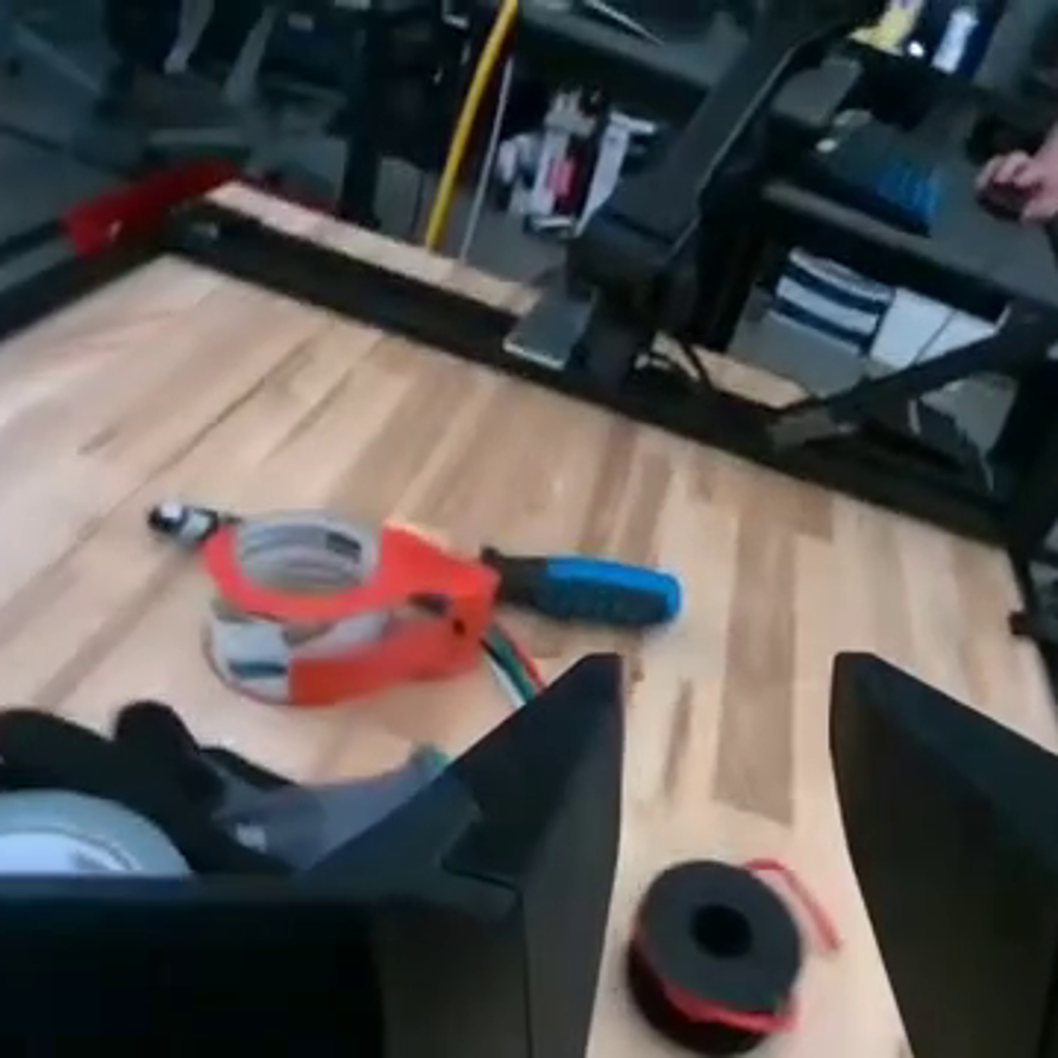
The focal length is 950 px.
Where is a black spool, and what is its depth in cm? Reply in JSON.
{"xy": [712, 965], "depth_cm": 36.2}
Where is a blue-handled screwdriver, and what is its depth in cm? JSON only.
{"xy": [580, 589], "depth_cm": 54.0}
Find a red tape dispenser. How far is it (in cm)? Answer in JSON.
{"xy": [354, 612], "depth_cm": 42.7}
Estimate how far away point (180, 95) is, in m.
3.14
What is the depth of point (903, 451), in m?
0.84
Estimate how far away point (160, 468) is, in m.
0.55
